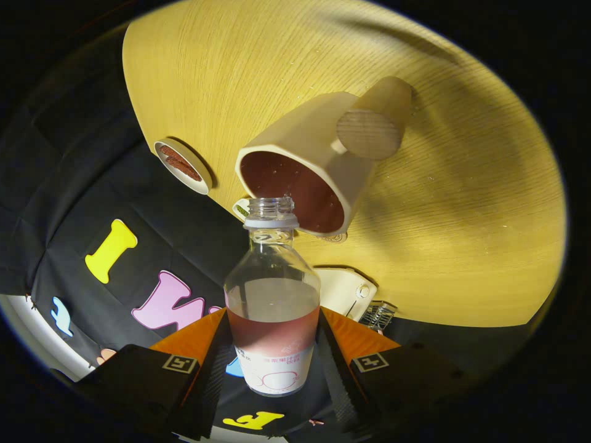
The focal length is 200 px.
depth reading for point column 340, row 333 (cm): 9.7
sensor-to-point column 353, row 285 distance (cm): 41.9
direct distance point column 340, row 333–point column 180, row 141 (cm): 50.8
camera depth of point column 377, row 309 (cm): 54.3
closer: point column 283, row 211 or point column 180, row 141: point column 283, row 211
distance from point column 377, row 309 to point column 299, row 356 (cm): 55.3
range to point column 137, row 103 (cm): 30.2
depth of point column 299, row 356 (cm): 10.3
